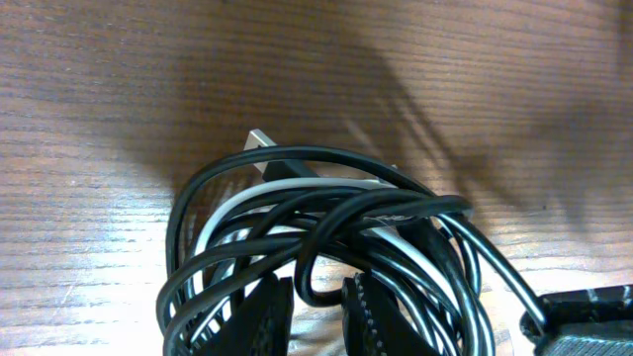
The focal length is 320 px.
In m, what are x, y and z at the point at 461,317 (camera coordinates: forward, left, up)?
(0.107, -0.048, -0.047)

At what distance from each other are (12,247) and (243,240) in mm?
87

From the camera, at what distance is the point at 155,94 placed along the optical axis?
11.5 cm

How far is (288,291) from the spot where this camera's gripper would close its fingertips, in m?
0.011

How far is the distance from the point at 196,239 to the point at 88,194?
0.042 metres

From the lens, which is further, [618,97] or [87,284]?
[618,97]

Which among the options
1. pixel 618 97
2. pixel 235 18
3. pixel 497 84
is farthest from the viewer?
pixel 618 97

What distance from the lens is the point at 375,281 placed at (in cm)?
8.8

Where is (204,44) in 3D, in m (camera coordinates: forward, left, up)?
(0.115, 0.041, 0.048)

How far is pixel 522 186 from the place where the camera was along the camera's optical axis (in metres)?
0.172

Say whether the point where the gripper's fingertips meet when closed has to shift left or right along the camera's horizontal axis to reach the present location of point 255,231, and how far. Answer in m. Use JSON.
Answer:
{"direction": "left", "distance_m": 0.019}

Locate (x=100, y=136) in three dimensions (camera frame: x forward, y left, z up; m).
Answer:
(0.113, 0.077, 0.015)

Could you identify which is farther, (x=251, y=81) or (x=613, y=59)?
(x=613, y=59)

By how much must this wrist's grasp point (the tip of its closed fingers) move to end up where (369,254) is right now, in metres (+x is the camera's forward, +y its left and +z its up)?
(0.010, -0.018, 0.009)

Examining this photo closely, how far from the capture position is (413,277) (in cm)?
10.5

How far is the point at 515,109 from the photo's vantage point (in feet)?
0.524

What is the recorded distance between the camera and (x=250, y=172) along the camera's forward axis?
129mm

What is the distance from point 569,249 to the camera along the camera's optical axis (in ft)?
0.636

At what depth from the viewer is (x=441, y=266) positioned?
0.347 ft

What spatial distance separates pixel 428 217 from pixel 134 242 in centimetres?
11.0

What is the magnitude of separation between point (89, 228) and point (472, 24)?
179 millimetres

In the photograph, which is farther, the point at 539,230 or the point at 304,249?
the point at 539,230

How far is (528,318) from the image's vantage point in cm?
10.3

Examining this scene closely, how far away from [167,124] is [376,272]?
0.091 metres

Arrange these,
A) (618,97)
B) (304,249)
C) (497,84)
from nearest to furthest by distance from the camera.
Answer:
1. (304,249)
2. (497,84)
3. (618,97)

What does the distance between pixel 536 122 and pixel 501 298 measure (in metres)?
0.102

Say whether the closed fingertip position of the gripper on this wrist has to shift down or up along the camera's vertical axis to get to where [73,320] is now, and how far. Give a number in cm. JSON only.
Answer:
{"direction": "down", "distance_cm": 2.2}
